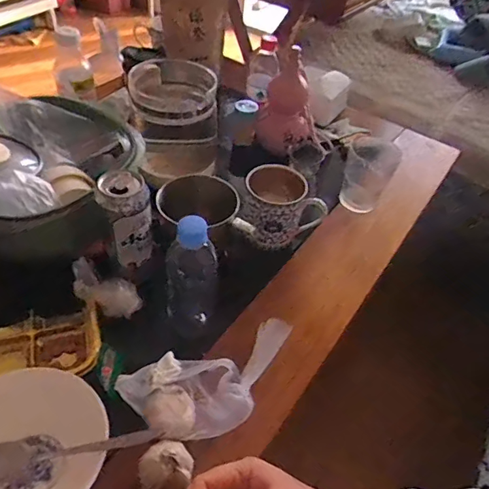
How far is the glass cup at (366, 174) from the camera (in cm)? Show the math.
Edge pixels: (378, 137), (361, 213)
Physical size ≈ 13.7 cm
Size in the image = √((378 - 361)² + (213 - 137)²) = 78 px
Focal length ≈ 460 px
Depth = focal length · physical size / size in the image = 460 · 13.7 / 78 = 80.8 cm
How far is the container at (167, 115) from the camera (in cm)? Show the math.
Edge pixels: (158, 58), (158, 188)
Physical size ≈ 22.6 cm
Size in the image = 188 - 58 = 130 px
Depth = focal length · physical size / size in the image = 460 · 22.6 / 130 = 80.0 cm
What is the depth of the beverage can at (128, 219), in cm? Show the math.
Edge pixels: (112, 170), (146, 261)
Physical size ≈ 12.5 cm
Size in the image = √((146 - 112)² + (261 - 170)²) = 97 px
Depth = focal length · physical size / size in the image = 460 · 12.5 / 97 = 59.3 cm
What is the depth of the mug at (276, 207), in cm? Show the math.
Edge pixels: (250, 171), (301, 233)
Physical size ≈ 12.4 cm
Size in the image = √((301 - 250)² + (233 - 171)²) = 80 px
Depth = focal length · physical size / size in the image = 460 · 12.4 / 80 = 71.3 cm
